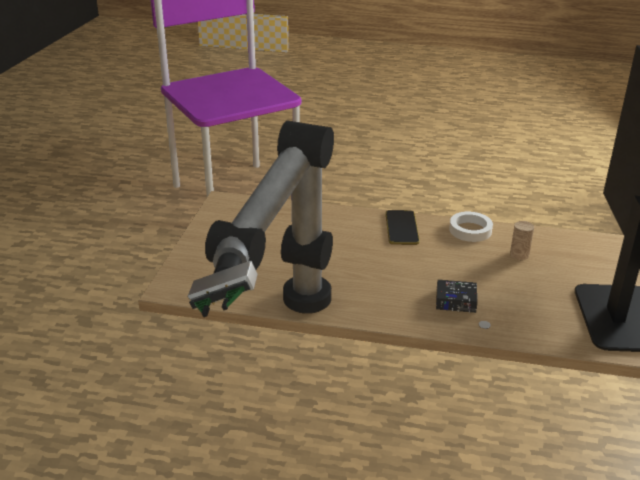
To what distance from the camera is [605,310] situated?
1.678 m

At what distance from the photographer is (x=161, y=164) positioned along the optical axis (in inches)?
140.71

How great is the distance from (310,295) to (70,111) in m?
2.814

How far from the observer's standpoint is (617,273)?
1.628 m

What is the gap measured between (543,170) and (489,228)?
1.744m

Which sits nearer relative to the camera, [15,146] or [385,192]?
[385,192]

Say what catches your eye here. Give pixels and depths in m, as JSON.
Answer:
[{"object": "phone", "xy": [402, 227], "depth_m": 1.960}, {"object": "cylinder", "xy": [521, 240], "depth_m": 1.827}]

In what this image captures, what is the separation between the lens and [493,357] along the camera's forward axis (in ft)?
5.256

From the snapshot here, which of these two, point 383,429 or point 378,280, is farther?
point 383,429

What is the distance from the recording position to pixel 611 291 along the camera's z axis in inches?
65.44

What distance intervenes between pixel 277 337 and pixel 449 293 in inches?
38.40

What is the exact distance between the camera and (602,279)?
1.791 meters

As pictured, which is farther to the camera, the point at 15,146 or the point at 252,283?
the point at 15,146

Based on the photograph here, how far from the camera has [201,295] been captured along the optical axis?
1.301 metres

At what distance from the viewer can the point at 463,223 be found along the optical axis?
199.4cm

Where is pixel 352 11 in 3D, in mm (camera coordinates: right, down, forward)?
(204, -1435, 4978)

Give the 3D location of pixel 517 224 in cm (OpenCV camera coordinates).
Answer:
(45.7, -3.6, 183.5)

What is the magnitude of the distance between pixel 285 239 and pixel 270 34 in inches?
134.48
